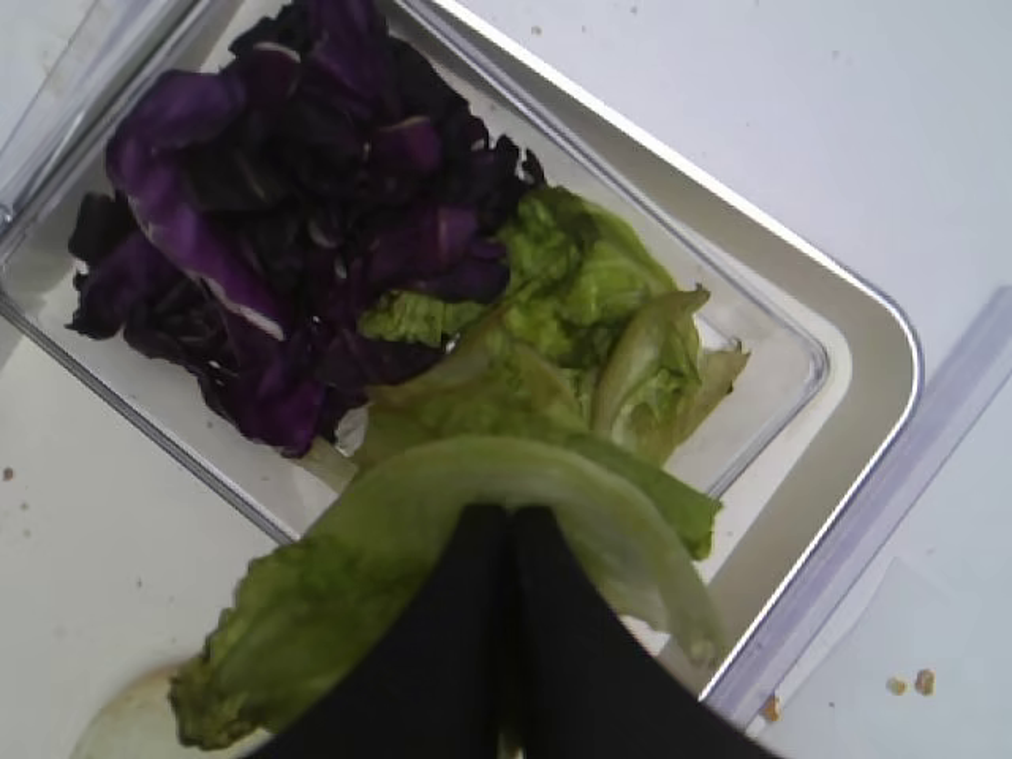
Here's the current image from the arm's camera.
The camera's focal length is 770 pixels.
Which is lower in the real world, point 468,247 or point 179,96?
point 468,247
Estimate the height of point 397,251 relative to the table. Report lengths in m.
0.021
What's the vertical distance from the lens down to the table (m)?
0.253
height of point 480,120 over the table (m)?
0.018
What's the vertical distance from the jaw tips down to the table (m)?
0.136
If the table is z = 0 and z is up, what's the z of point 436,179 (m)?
0.030
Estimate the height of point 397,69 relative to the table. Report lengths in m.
0.032
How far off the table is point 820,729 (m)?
0.000
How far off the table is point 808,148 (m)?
0.000
